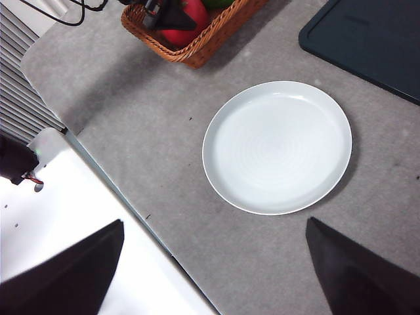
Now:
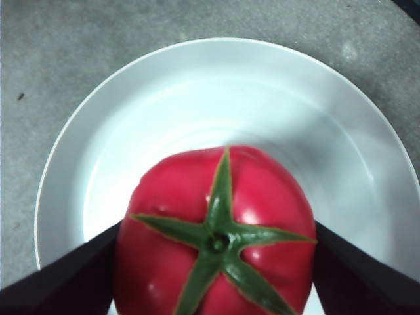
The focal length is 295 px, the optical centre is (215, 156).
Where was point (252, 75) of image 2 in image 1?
[281, 94]
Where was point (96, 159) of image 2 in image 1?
[222, 133]
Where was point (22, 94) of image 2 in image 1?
[191, 117]
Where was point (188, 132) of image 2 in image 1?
[258, 118]
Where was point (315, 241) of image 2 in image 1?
on the gripper
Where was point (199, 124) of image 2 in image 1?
[262, 115]
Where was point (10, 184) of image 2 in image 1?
[186, 150]
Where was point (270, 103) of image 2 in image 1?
[289, 103]
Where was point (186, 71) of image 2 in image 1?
[256, 97]
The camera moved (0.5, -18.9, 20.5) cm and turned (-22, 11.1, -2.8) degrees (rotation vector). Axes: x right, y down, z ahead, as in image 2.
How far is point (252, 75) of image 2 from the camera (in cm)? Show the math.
Match in image 1: (281, 94)
Lens distortion: small
Corrected for the turn = (281, 94) rotated by (22, -11.1, 2.8) degrees = (235, -36)
Parallax in y = -36 − 75 = -111 px
Pixels from centre = -36 − 156 = -192 px
Depth = (focal length × move down − pixels from centre × move ahead) / parallax = (295 × (-18.9) − (-192) × 20.5) / (-111) = (-5575.5 − (-3936)) / (-111) = -1639.5 / (-111) = 14.8 cm
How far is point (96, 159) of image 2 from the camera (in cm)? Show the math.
Match in image 1: (222, 133)
Lens distortion: small
Corrected for the turn = (222, 133) rotated by (22, -11.1, 2.8) degrees = (165, 6)
Parallax in y = 6 − 159 = -153 px
Pixels from centre = 6 − 156 = -150 px
Depth = (focal length × move down − pixels from centre × move ahead) / parallax = (295 × (-18.9) − (-150) × 20.5) / (-153) = (-5575.5 − (-3075)) / (-153) = -2500.5 / (-153) = 16.3 cm
